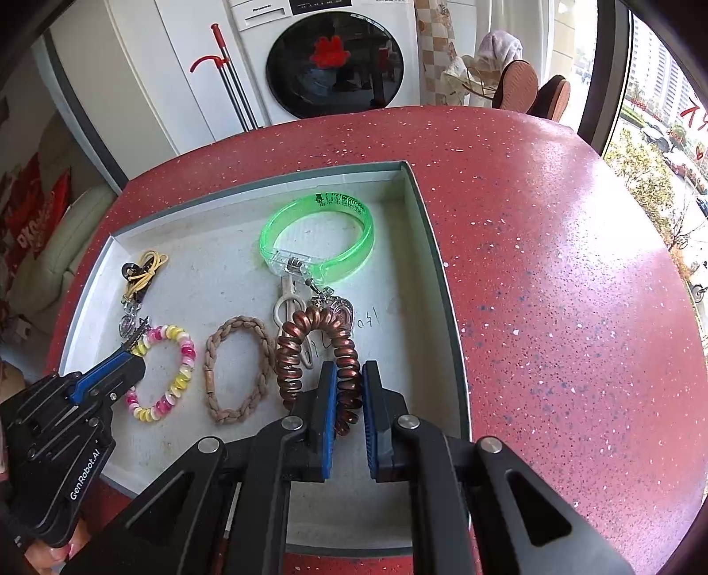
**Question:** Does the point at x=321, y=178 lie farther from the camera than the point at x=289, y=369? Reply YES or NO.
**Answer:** YES.

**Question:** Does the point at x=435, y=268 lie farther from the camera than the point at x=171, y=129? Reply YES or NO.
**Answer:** NO.

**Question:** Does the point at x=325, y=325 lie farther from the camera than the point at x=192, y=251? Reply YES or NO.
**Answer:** NO.

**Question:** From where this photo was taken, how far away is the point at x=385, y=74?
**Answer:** 72.7cm.

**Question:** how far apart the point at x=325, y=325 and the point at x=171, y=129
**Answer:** 95.0cm.

